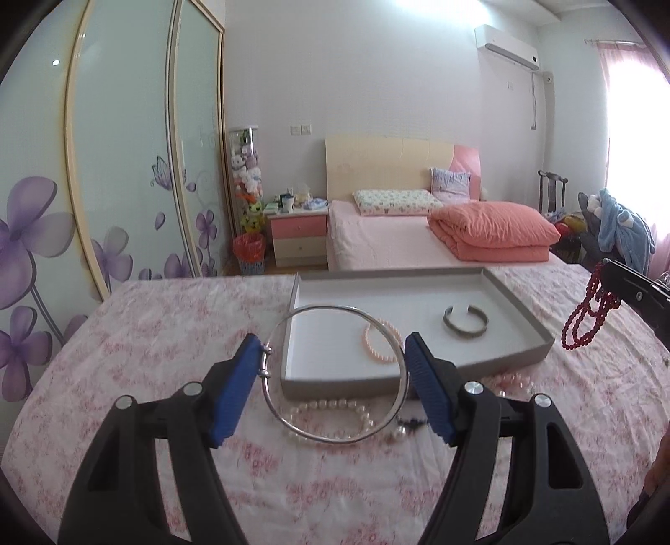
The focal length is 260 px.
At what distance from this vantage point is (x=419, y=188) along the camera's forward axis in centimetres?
212.8

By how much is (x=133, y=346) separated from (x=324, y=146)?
2097 mm

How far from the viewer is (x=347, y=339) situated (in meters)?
0.307

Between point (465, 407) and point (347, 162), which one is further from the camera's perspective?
point (347, 162)

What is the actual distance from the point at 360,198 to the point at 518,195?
1963mm

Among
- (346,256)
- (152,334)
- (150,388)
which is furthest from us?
(346,256)

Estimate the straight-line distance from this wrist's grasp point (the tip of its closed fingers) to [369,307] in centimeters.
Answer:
23.8

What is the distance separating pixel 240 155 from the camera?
1784 millimetres

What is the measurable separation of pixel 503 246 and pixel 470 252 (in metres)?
0.188

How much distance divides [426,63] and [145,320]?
8.706 ft

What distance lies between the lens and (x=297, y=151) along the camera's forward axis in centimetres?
200.4

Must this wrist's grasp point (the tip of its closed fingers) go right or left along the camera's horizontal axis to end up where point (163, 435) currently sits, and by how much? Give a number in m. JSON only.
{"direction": "left", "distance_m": 0.053}

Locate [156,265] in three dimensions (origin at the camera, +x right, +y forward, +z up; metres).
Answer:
(-0.897, 1.083, 0.043)

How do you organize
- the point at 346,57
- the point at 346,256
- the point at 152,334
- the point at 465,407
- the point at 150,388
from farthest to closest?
the point at 346,57, the point at 346,256, the point at 152,334, the point at 150,388, the point at 465,407

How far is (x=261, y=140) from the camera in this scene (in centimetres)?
193.0

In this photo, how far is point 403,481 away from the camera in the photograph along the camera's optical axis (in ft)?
0.493

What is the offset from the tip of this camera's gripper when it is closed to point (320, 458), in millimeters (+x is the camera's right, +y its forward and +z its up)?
(-11, 45, -119)

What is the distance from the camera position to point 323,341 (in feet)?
1.006

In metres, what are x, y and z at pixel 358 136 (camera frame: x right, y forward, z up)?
(0.204, 1.936, 1.147)

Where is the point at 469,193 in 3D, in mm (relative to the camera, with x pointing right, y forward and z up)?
(1273, 2094, 747)

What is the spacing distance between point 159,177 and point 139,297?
3.372 feet

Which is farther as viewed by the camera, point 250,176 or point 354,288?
point 250,176

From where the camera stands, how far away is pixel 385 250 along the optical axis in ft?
4.235

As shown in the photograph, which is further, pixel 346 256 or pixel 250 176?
pixel 250 176

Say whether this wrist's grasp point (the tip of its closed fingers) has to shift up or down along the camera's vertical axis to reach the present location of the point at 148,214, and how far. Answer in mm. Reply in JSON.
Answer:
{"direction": "up", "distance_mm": 323}

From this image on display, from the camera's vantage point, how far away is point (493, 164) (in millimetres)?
2116

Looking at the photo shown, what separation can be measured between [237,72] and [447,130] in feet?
6.476
